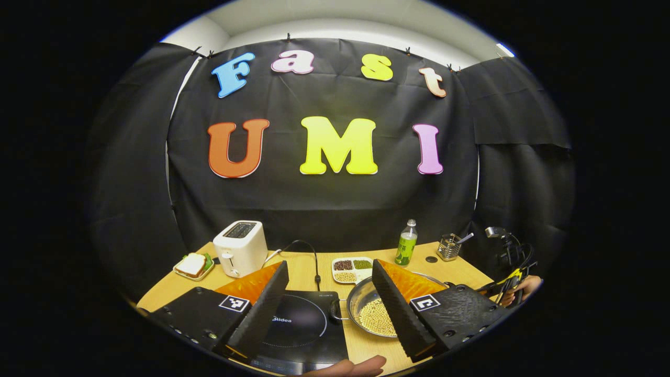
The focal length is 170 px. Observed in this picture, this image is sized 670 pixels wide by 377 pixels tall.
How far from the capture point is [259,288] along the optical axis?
87 millimetres

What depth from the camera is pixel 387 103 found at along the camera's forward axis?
2.132 ft

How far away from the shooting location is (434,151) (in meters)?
0.663

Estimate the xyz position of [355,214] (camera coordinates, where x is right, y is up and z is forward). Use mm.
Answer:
(101, -112, 714)

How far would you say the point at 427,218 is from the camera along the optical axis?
0.716m

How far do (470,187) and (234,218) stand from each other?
3.931 feet

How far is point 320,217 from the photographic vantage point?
69.9 cm

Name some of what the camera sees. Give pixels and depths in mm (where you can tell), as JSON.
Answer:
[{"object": "pot", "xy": [369, 314]}, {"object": "white toaster", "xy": [239, 255], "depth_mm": 382}, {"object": "cooktop", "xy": [301, 327]}, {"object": "sandwich plate", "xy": [192, 265]}]

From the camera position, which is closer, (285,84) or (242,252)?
(242,252)

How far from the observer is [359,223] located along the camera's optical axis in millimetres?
723

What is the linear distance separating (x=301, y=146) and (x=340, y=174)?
21.2 cm

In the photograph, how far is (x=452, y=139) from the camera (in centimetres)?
65.9

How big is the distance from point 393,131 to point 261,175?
61.3 centimetres

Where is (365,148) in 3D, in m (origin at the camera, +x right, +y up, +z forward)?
(0.139, 0.206, 0.681)

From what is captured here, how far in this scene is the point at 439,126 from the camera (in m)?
0.646

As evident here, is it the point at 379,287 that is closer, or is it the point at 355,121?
the point at 379,287

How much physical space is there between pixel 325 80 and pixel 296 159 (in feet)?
1.537

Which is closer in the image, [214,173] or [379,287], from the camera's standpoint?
[379,287]
